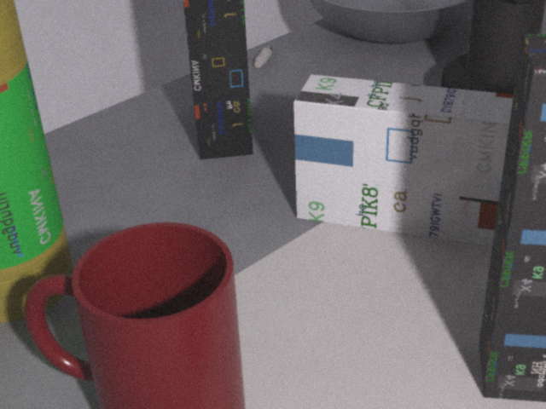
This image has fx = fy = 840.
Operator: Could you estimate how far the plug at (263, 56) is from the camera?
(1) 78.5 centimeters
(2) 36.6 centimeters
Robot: 1
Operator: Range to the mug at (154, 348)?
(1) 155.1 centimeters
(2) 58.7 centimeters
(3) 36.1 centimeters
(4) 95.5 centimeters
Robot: 3
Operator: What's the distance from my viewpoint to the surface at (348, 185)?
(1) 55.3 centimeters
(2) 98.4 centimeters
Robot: 1
